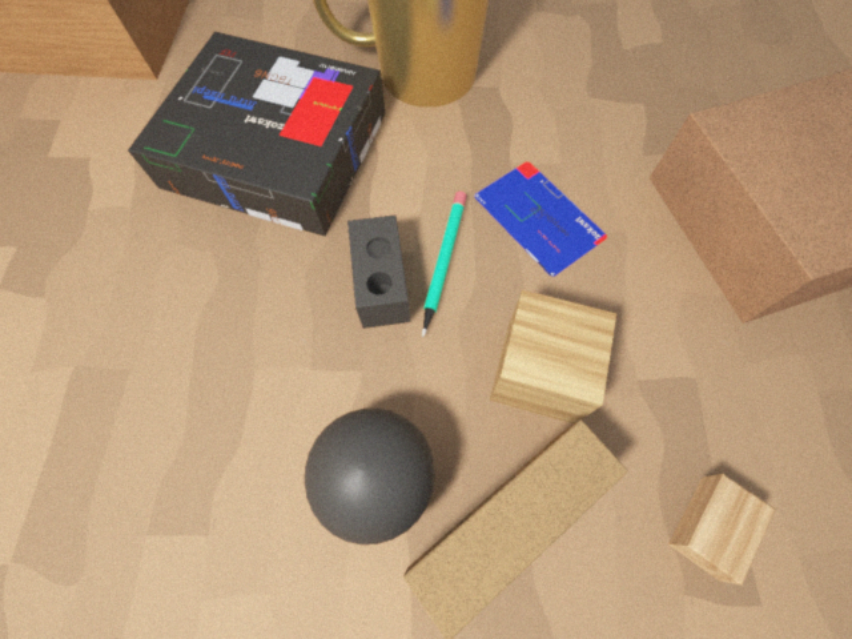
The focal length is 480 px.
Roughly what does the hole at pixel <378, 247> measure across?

approximately 1.6 cm

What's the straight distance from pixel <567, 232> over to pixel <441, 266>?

approximately 9.6 cm

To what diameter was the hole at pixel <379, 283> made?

approximately 1.6 cm

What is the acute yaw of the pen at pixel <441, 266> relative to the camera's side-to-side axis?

approximately 76°

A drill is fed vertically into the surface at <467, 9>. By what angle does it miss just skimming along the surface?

approximately 4°

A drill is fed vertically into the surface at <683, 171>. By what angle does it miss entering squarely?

approximately 90°

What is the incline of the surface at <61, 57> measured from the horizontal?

approximately 90°

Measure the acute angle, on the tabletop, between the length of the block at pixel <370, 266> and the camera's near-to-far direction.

approximately 7°

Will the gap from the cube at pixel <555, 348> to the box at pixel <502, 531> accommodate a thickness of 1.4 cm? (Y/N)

N

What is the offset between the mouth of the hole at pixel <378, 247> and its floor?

approximately 0.4 cm

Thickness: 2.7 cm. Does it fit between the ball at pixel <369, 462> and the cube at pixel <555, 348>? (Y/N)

Y

